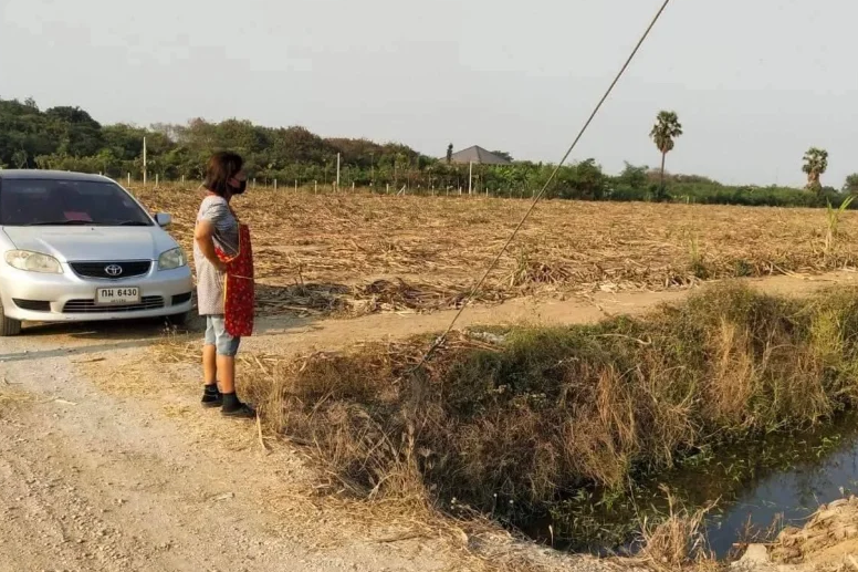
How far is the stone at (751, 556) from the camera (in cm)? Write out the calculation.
Endpoints: (732, 563), (767, 563)
Actual span ≈ 20.6 cm
Span in the image = 767 − 732 = 35 px
Focal length ≈ 840 px
Depth = focal length × actual span ÷ span in the image = 840 × 20.6 ÷ 35 = 494.4 cm
